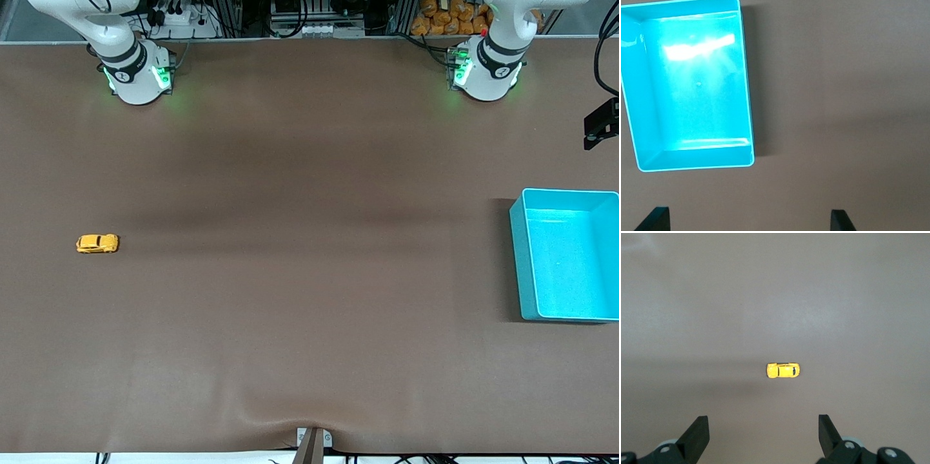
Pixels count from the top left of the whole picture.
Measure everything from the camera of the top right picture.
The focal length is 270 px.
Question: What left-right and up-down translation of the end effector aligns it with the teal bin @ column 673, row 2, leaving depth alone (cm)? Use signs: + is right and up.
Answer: (-15.8, 24.6)

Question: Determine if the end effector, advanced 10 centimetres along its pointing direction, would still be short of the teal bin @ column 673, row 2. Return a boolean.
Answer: true

